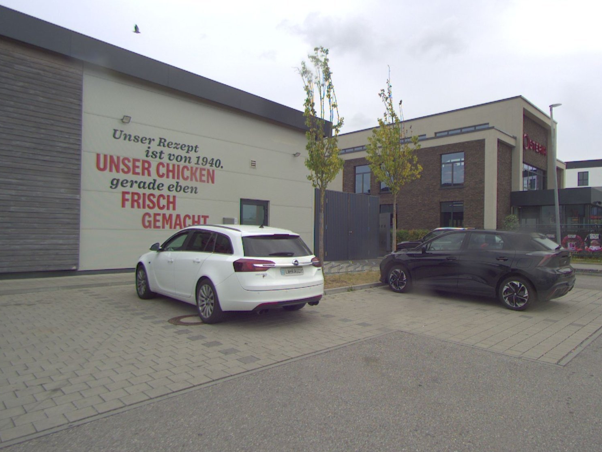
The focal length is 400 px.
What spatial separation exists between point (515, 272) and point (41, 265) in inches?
437

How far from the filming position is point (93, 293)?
8.52 m

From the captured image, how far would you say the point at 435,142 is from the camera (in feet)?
80.4

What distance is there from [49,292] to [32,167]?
3.65 metres

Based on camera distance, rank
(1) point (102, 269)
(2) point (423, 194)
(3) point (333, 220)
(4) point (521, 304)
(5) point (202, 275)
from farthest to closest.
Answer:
(2) point (423, 194)
(3) point (333, 220)
(1) point (102, 269)
(4) point (521, 304)
(5) point (202, 275)

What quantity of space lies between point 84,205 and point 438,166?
19.8 metres

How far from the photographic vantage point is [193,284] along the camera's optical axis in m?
6.44

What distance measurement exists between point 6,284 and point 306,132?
723cm

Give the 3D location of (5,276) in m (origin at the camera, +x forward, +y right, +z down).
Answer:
(10.10, -6.92, 1.14)

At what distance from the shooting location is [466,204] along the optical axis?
75.2 feet

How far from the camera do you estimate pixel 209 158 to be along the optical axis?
13.7 meters

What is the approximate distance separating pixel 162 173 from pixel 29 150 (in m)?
3.30

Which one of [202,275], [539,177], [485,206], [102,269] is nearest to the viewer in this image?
[202,275]

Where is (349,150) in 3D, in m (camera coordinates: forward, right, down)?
(29.91, 3.75, -5.49)

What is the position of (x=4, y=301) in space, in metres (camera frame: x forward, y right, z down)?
(7.70, -5.30, 1.30)

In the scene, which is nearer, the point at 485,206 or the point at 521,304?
the point at 521,304

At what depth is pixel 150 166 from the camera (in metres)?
12.5

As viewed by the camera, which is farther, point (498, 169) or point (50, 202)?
point (498, 169)

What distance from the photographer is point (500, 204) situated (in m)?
23.4

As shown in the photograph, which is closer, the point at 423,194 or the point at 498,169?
the point at 498,169

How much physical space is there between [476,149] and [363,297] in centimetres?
1775

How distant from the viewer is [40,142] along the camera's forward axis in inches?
419

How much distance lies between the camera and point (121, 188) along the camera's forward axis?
11.9 metres
